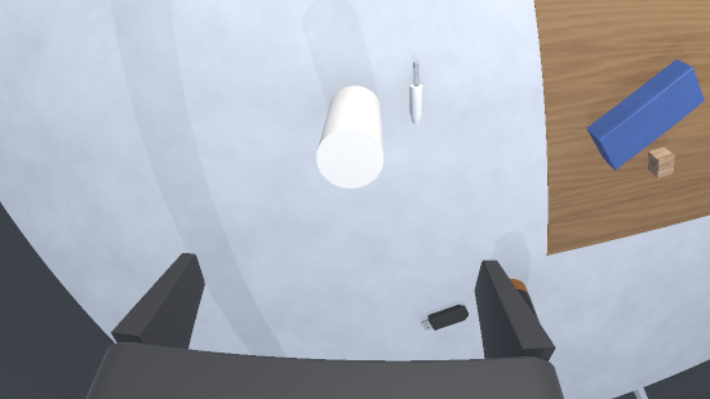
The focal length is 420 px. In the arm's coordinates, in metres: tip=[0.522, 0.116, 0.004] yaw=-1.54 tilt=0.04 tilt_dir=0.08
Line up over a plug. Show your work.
Plug: pixel (416, 96)
Spot straight below the gripper: (349, 149)
Error right in the picture ≈ 0.044 m
Error up in the picture ≈ 0.010 m
Picture right, in the arm's axes = (cos(yaw), sin(yaw)) = (cos(-1.54), sin(-1.54)) = (0.031, -1.000)
Picture up, in the arm's axes = (-sin(yaw), cos(yaw)) = (1.000, 0.031)
Move = error right × picture right + error up × picture up = 0.044 × (0.031, -1.000) + 0.010 × (1.000, 0.031) = (0.011, -0.044) m
New position = tip + move = (0.522, 0.116) + (0.011, -0.044) = (0.533, 0.072) m
Distance to move = √(0.011² + (-0.044)²) = 0.045 m
Lined up already (within 0.02 m)? 0.045 ≥ 0.02, so no
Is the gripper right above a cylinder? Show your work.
Cylinder: pixel (351, 138)
Spot straight below the gripper: (349, 149)
Error right in the picture ≈ 0.001 m
Error up in the picture ≈ 0.007 m
Picture right, in the arm's axes = (cos(yaw), sin(yaw)) = (cos(-1.54), sin(-1.54)) = (0.031, -1.000)
Picture up, in the arm's axes = (-sin(yaw), cos(yaw)) = (1.000, 0.031)
Move = error right × picture right + error up × picture up = 0.001 × (0.031, -1.000) + 0.007 × (1.000, 0.031) = (0.007, -0.001) m
New position = tip + move = (0.522, 0.116) + (0.007, -0.001) = (0.529, 0.115) m
Distance to move = √(0.007² + (-0.001)²) = 0.007 m
Lined up (within 0.02 m)? 0.007 < 0.02, so yes
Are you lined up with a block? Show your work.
Block: pixel (647, 114)
Spot straight below the gripper: (349, 149)
Error right in the picture ≈ 0.231 m
Error up in the picture ≈ 0.019 m
Picture right, in the arm's axes = (cos(yaw), sin(yaw)) = (cos(-1.54), sin(-1.54)) = (0.031, -1.000)
Picture up, in the arm's axes = (-sin(yaw), cos(yaw)) = (1.000, 0.031)
Move = error right × picture right + error up × picture up = 0.231 × (0.031, -1.000) + 0.019 × (1.000, 0.031) = (0.026, -0.230) m
New position = tip + move = (0.522, 0.116) + (0.026, -0.230) = (0.548, -0.114) m
Distance to move = √(0.026² + (-0.230)²) = 0.231 m
Lined up (within 0.02 m)? 0.231 ≥ 0.02, so no
